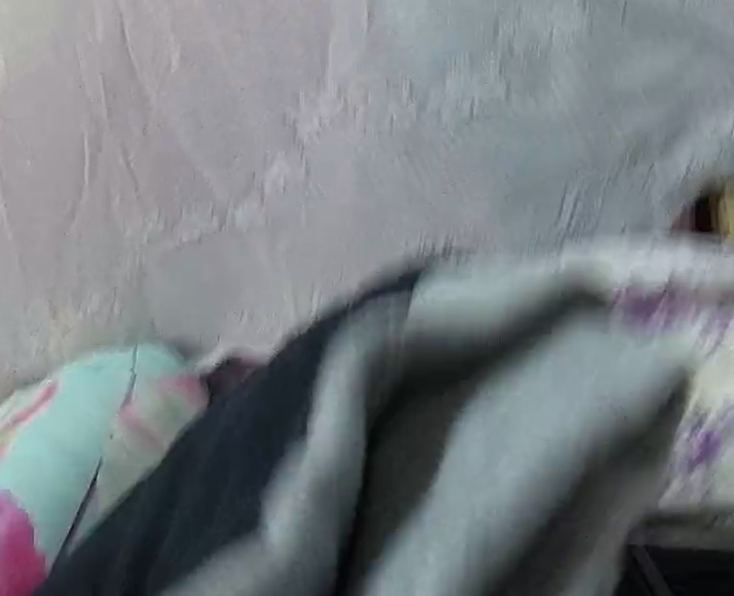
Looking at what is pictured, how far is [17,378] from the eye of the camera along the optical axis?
65.7 cm

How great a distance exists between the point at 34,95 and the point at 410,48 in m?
0.375

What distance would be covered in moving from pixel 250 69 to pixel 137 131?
0.128m

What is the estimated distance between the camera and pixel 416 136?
35.4 centimetres

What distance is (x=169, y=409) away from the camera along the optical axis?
525 mm

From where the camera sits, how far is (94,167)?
0.488m

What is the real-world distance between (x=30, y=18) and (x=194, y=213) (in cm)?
27.7

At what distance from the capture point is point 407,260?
0.397m

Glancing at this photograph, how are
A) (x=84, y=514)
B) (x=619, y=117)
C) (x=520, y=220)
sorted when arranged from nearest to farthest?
(x=619, y=117) < (x=520, y=220) < (x=84, y=514)

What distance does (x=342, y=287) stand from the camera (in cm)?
43.6

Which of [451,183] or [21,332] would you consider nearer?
[451,183]

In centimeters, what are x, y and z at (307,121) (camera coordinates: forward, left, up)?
(39.0, 4.2, 12.1)

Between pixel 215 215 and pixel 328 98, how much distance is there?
5.63 inches

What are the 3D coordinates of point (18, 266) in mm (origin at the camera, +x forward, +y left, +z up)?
(569, 384, 51)

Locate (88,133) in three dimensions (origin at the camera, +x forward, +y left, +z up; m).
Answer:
(0.475, 0.251, 0.156)

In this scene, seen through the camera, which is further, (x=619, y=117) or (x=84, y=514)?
(x=84, y=514)

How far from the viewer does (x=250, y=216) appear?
1.470 feet

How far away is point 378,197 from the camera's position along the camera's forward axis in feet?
1.270

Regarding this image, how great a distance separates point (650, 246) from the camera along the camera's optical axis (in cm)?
30.0

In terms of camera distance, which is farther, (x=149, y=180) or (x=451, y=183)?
(x=149, y=180)

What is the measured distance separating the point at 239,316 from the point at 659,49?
0.383 meters

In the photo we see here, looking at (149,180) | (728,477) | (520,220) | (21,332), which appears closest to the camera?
(728,477)

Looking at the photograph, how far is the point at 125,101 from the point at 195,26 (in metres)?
0.095
